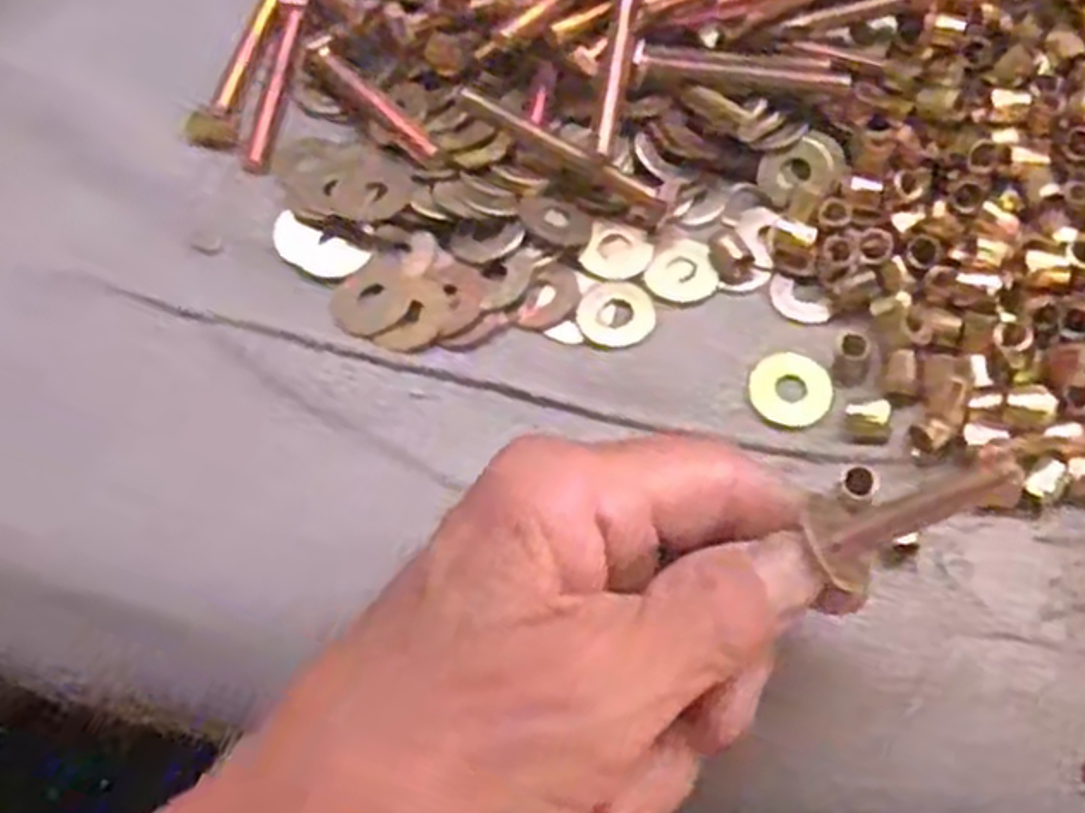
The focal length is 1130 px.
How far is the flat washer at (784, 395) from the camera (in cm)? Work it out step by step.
Opposite edges: (746, 391), (834, 391)
True size ≈ 2.3 cm
Size in the image = 834 - 746 = 88 px
Depth = focal length · true size / size in the image = 1130 · 2.3 / 88 = 29.5 cm
